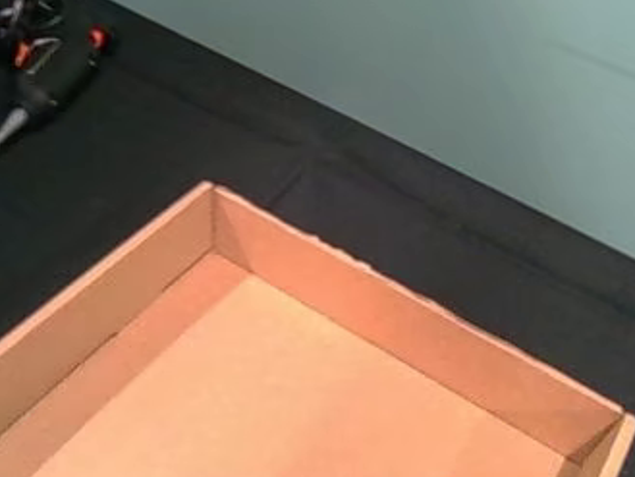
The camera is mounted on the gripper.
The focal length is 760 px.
Is it the case that the point at (375, 62) lies farther from the camera than the point at (576, 64)?
[A] No
[B] Yes
=> B
From the point at (400, 24), how far is the point at (80, 12)?
[A] 35.3 centimeters
[B] 16.1 centimeters
=> A
As seen in the photo, which lies farther from the camera: the point at (80, 12) or the point at (525, 192)?
[A] the point at (525, 192)
[B] the point at (80, 12)
=> A
